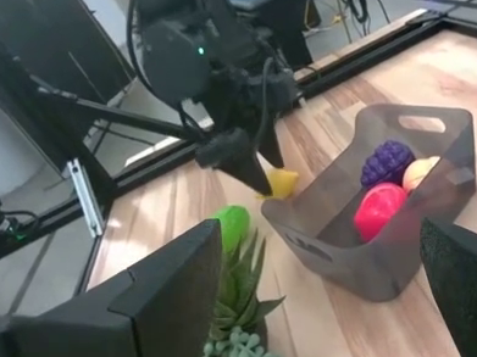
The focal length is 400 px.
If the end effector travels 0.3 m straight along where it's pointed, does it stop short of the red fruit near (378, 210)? No
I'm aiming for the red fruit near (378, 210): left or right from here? Right
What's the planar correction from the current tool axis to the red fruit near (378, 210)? Right 0.077 m / down 0.115 m
